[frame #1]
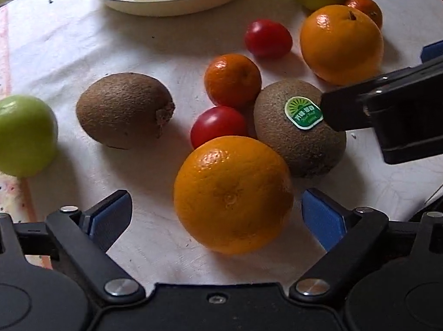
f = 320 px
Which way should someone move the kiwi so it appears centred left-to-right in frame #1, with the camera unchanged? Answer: right
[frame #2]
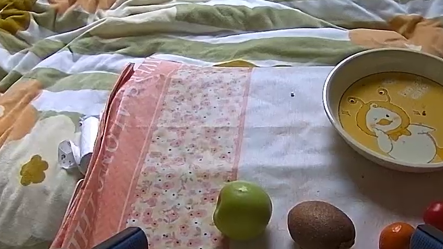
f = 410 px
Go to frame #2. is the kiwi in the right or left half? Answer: right
